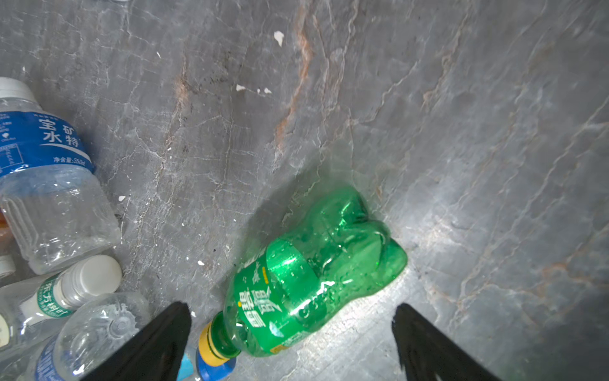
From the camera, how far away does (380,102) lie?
156 millimetres

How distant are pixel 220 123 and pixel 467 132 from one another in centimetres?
18.7

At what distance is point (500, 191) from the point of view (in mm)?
144

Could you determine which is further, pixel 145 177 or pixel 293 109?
pixel 145 177

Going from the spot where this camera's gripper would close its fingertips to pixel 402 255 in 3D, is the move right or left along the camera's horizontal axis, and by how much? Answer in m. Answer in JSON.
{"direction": "right", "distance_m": 0.067}

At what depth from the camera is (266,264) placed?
0.426 feet

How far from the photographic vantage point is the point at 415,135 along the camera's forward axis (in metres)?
0.152

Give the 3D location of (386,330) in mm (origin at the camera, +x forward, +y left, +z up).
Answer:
(169, -76, -104)

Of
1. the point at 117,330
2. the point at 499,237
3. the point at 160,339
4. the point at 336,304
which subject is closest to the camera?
the point at 160,339

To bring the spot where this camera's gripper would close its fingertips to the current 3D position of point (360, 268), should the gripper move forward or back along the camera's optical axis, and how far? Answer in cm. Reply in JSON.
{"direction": "forward", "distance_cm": 2.4}

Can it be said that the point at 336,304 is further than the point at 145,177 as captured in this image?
No

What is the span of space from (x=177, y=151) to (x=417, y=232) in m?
0.213

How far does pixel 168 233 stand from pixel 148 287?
62mm

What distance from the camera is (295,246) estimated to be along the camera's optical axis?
0.422ft

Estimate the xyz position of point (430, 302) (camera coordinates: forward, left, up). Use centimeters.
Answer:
(15.9, -10.5, -7.8)

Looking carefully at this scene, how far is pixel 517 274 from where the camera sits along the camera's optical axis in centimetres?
14.5

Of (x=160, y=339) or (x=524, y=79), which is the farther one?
(x=524, y=79)

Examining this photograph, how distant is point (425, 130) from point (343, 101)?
0.201 ft

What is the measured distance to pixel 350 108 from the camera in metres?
0.161

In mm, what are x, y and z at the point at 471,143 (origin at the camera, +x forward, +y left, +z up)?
(145, -123, 30)

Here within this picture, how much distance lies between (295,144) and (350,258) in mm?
94

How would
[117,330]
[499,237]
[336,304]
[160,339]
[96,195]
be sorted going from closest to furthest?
[160,339]
[336,304]
[499,237]
[117,330]
[96,195]

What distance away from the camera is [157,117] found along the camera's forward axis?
20.0 centimetres

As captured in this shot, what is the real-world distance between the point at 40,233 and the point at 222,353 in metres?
0.175

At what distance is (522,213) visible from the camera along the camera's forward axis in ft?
0.466

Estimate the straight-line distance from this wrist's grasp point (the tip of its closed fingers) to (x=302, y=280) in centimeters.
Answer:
2.8

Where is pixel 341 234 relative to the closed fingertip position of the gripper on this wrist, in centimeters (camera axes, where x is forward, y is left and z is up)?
(2.8, -3.0, 2.7)
